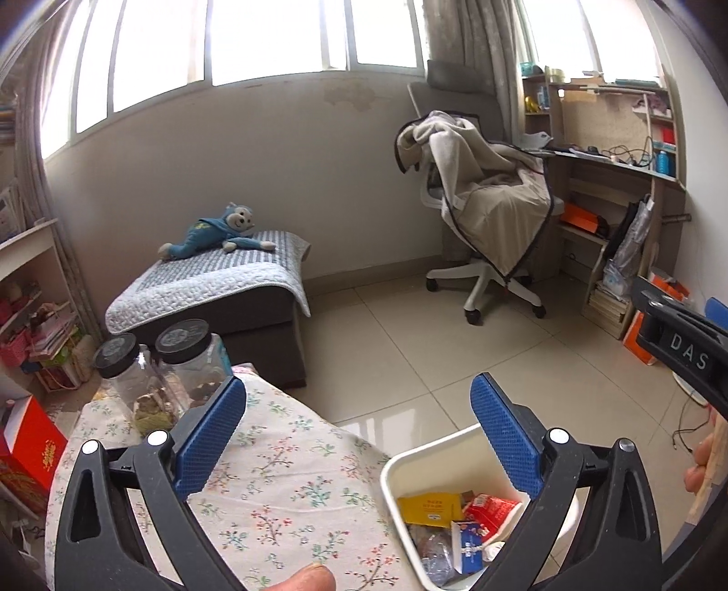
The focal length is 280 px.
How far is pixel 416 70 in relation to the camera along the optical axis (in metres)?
0.997

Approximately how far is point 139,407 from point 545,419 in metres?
0.927

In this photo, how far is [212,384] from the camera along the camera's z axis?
1.176ft

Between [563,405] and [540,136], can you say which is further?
[540,136]

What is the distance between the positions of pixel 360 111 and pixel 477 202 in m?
0.688

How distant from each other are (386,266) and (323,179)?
0.534 metres

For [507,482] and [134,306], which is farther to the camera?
[134,306]

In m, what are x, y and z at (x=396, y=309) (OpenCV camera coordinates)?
(0.160, 0.035, 1.181)

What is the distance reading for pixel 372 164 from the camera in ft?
3.830

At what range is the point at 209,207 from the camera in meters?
1.023

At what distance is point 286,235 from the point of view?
100.1 centimetres

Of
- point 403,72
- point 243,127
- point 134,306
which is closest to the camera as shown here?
point 134,306

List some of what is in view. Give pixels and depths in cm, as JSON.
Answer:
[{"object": "blue toy monkey", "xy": [214, 230], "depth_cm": 83.4}, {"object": "white bin", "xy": [387, 473], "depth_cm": 30.7}, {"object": "yellow packet", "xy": [429, 509], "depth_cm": 35.9}, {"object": "red paper cup", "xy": [493, 508], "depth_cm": 32.5}, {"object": "blanket-draped office chair", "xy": [491, 205], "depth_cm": 76.7}, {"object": "floral cloth", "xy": [291, 478], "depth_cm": 31.0}]

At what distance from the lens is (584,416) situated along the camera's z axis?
562 millimetres

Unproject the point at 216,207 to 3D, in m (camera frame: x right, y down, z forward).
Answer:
(-0.602, -0.399, 1.033)

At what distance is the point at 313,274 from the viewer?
1.314 m

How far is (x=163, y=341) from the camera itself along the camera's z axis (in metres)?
0.338

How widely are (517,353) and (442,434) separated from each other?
0.432 meters
